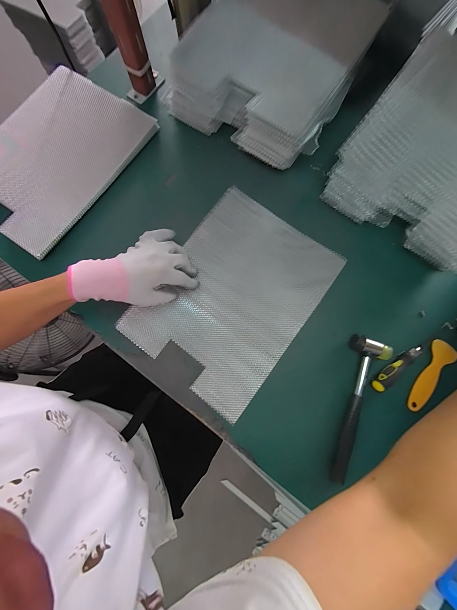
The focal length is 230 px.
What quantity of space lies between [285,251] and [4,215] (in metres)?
0.50

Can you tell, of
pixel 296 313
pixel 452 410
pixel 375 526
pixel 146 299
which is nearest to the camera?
pixel 375 526

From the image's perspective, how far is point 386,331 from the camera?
0.39 meters

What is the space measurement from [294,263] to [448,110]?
12.89 inches

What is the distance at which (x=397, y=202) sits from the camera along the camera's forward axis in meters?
0.38

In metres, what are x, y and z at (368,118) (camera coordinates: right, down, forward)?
(0.210, -0.281, 0.350)

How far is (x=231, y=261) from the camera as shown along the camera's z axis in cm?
40.7

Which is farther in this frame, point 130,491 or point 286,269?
point 286,269

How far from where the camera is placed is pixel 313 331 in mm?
387

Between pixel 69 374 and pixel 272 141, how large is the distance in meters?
0.59

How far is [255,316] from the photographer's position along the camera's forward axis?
0.39 m

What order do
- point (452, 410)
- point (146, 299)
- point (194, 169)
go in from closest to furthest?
point (452, 410) < point (146, 299) < point (194, 169)

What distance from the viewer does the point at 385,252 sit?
413 millimetres

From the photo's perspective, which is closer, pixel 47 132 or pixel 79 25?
pixel 47 132

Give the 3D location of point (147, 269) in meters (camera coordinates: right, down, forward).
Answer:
(-0.112, -0.049, 0.323)

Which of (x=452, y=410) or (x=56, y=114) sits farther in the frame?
(x=56, y=114)

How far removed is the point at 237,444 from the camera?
1.179 ft

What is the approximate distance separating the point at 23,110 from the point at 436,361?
90.4cm

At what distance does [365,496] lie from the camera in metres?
0.21

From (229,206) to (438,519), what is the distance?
45.4cm

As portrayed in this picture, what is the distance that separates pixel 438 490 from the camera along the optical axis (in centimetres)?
19.2

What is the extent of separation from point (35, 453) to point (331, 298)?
1.376 feet

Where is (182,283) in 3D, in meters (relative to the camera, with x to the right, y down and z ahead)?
(-0.072, -0.033, 0.362)
